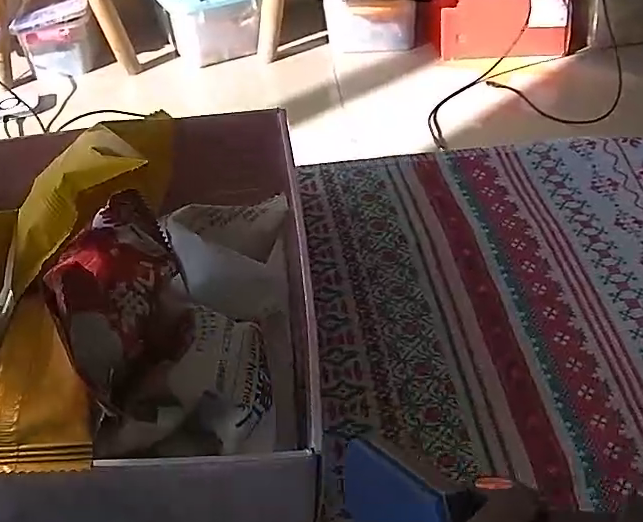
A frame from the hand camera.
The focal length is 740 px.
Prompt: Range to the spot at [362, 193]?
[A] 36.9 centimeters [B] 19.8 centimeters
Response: [A]

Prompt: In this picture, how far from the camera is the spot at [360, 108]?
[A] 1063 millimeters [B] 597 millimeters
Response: [A]

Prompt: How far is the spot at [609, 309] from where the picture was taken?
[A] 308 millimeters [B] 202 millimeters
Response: [A]

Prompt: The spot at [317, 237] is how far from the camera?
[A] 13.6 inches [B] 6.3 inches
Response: [A]

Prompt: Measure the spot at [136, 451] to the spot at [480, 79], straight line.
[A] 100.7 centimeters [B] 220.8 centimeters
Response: [A]

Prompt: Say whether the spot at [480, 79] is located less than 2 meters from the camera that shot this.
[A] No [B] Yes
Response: [B]

